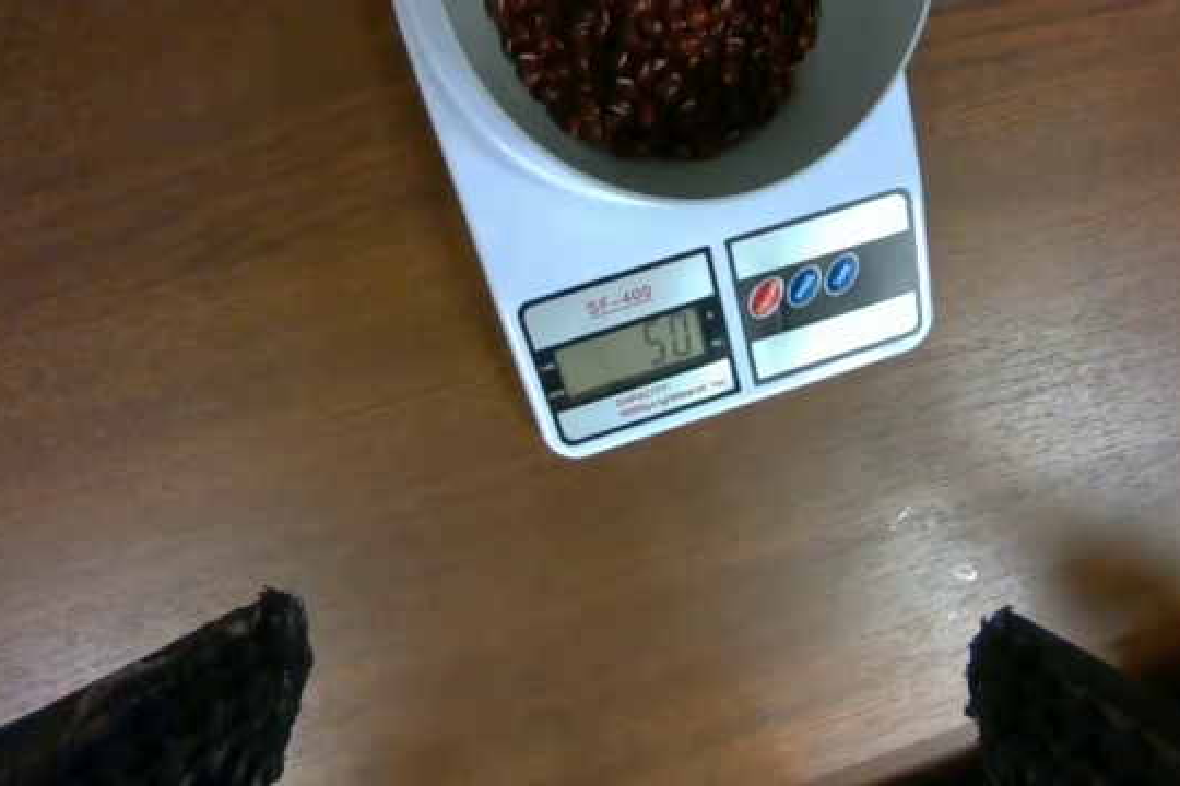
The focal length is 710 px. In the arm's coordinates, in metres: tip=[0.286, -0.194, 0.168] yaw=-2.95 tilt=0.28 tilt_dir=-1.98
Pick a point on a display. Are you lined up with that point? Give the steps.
Display: pixel (654, 346)
Spot straight below the gripper: (575, 390)
Offset right in the image ≈ 0.028 m
Offset up in the image ≈ 0.015 m
Image right, in the arm's axes = (cos(yaw), sin(yaw)) = (cos(-2.95), sin(-2.95)) = (-0.982, -0.190)
Image up, in the arm's axes = (-sin(yaw), cos(yaw)) = (0.190, -0.982)
Move = offset right * image right + offset up * image up = 0.028 * (-0.982, -0.190) + 0.015 * (0.190, -0.982) = (-0.025, -0.020) m
Target = tip + move = (0.286, -0.194) + (-0.025, -0.020) = (0.261, -0.214) m
Distance to move = sqrt((-0.025)^2 + (-0.020)^2) = 0.032 m
Lined up (within 0.02 m)? 0.032 >= 0.02, so no
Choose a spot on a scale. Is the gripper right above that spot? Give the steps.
Scale: pixel (698, 293)
Spot straight below the gripper: (575, 390)
Offset right in the image ≈ 0.042 m
Offset up in the image ≈ 0.034 m
Image right, in the arm's axes = (cos(yaw), sin(yaw)) = (cos(-2.95), sin(-2.95)) = (-0.982, -0.190)
Image up, in the arm's axes = (-sin(yaw), cos(yaw)) = (0.190, -0.982)
Move = offset right * image right + offset up * image up = 0.042 * (-0.982, -0.190) + 0.034 * (0.190, -0.982) = (-0.035, -0.041) m
Target = tip + move = (0.286, -0.194) + (-0.035, -0.041) = (0.251, -0.235) m
Distance to move = sqrt((-0.035)^2 + (-0.041)^2) = 0.054 m
Lined up (within 0.02 m)? 0.054 >= 0.02, so no
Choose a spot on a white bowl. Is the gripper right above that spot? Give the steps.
White bowl: pixel (586, 164)
Spot straight below the gripper: (575, 390)
Offset right in the image ≈ 0.000 m
Offset up in the image ≈ 0.070 m
Image right, in the arm's axes = (cos(yaw), sin(yaw)) = (cos(-2.95), sin(-2.95)) = (-0.982, -0.190)
Image up, in the arm's axes = (-sin(yaw), cos(yaw)) = (0.190, -0.982)
Move = offset right * image right + offset up * image up = 0.000 * (-0.982, -0.190) + 0.070 * (0.190, -0.982) = (0.013, -0.069) m
Target = tip + move = (0.286, -0.194) + (0.013, -0.069) = (0.299, -0.263) m
Distance to move = sqrt(0.013^2 + (-0.069)^2) = 0.070 m
Lined up (within 0.02 m)? 0.070 >= 0.02, so no
